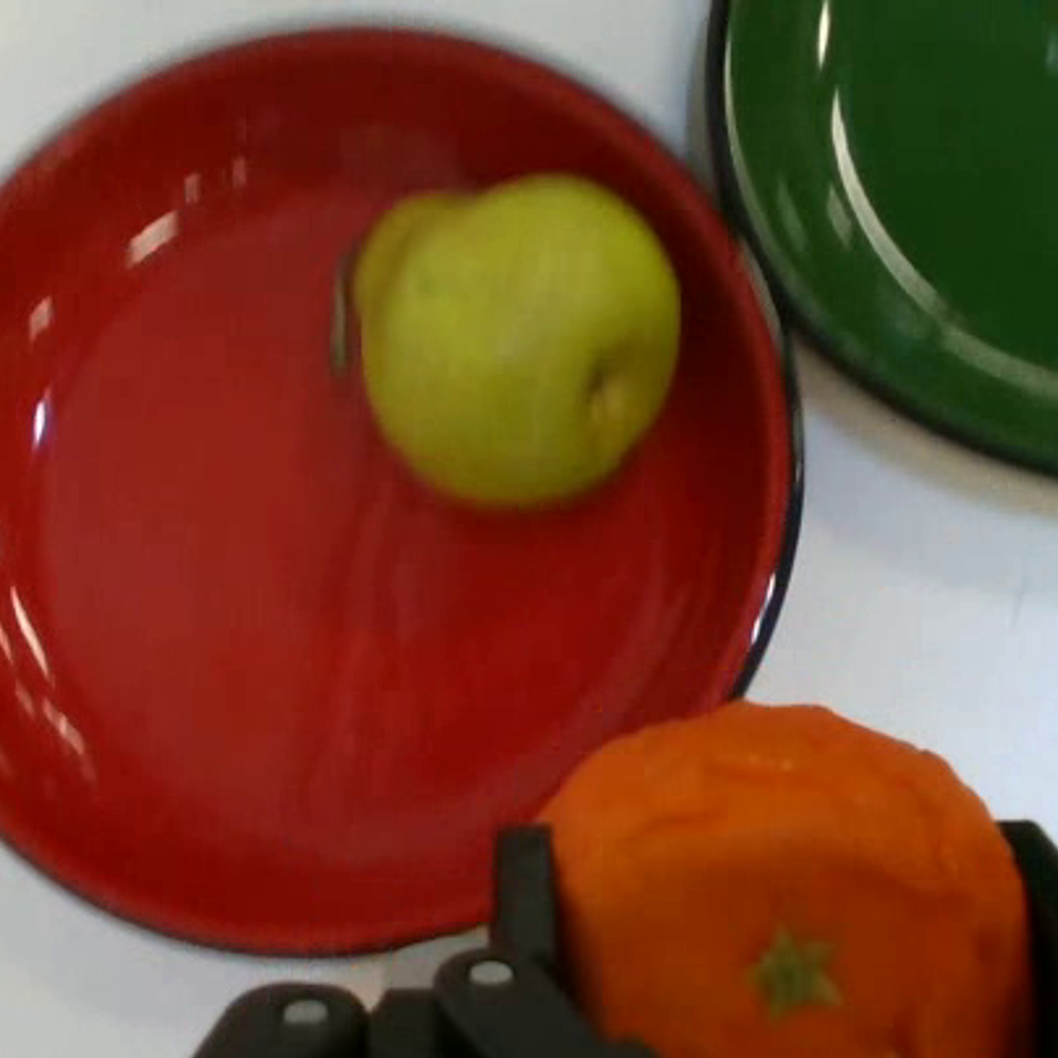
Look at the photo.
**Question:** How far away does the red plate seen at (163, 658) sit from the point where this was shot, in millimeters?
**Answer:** Roughly 437 mm from the viewpoint.

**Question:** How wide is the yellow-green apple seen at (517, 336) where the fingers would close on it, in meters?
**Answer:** My estimate is 0.078 m.

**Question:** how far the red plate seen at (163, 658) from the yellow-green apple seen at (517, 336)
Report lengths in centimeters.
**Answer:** approx 14.3 cm

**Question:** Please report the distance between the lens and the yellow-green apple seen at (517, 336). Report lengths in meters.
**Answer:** 0.361 m from the camera.

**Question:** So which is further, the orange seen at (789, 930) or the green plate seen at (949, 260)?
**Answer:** It would be the green plate.

